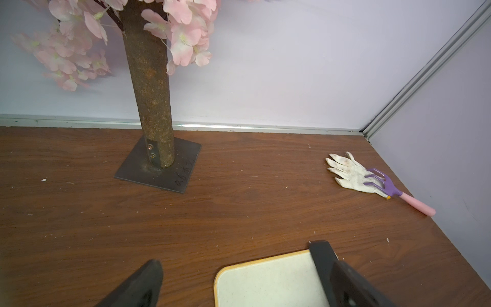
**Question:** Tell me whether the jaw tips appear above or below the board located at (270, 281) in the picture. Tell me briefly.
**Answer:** The jaw tips appear above the board located at (270, 281) in the picture.

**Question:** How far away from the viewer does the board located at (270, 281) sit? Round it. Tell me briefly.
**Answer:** Roughly 0.30 m from the viewpoint.

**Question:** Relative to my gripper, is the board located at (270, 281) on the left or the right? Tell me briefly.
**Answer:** Hmm, right.

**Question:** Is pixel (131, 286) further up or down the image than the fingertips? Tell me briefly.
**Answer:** In the image, pixel (131, 286) appears further down.

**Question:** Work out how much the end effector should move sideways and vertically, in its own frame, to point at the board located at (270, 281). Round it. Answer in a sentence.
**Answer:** Go 0.04 m right and 0.22 m down.

